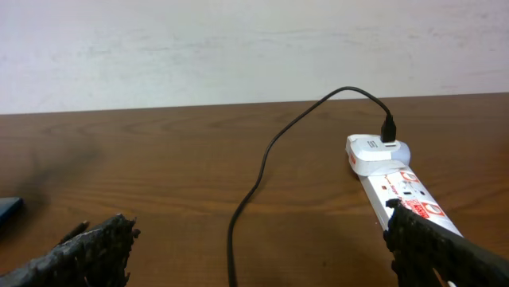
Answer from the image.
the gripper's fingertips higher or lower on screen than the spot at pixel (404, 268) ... higher
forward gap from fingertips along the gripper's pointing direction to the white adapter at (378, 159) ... 21.2 cm
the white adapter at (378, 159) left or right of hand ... right
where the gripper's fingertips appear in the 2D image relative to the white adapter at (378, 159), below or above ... below
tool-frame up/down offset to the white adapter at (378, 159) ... down 8.1 cm
